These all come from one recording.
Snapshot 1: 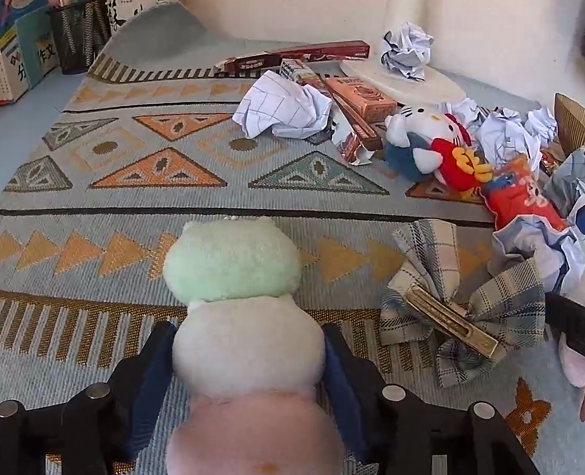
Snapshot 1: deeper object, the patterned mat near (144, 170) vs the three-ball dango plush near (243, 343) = The patterned mat.
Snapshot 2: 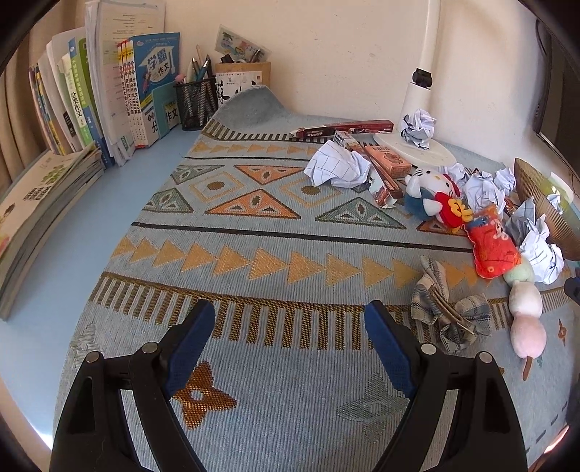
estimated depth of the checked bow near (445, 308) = 118mm.
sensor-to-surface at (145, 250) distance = 163mm.
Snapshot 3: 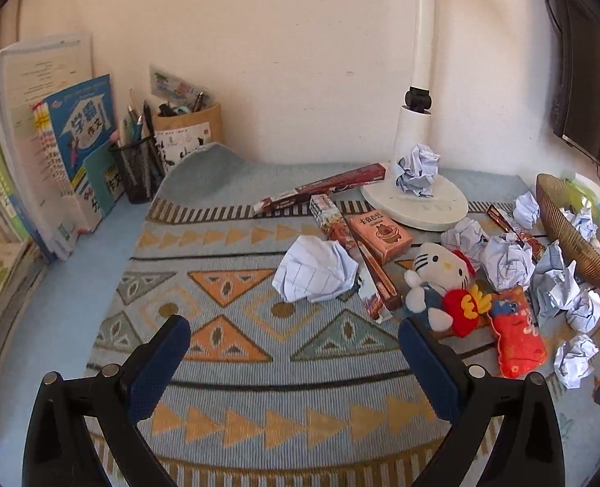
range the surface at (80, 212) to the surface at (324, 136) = 380mm.
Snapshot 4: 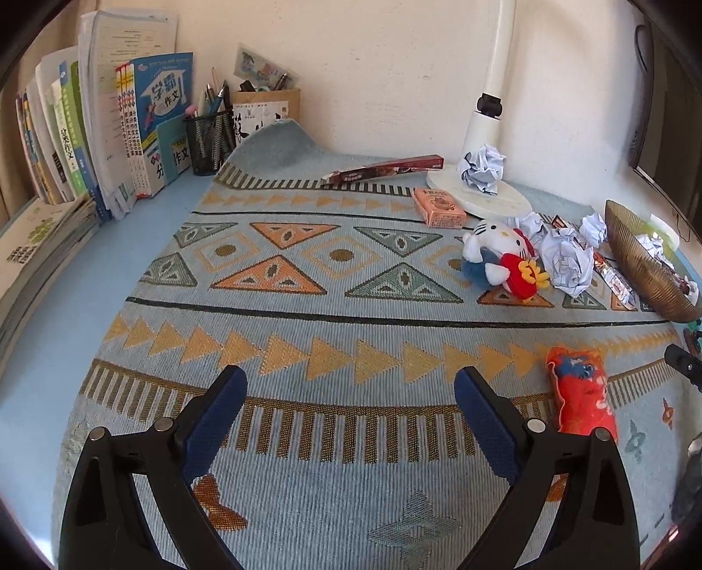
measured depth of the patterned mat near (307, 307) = 176mm.
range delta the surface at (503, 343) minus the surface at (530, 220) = -63mm.
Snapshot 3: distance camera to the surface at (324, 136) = 361mm.
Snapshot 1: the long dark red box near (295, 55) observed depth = 294mm.
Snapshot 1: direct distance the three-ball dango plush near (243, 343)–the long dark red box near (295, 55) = 297mm.
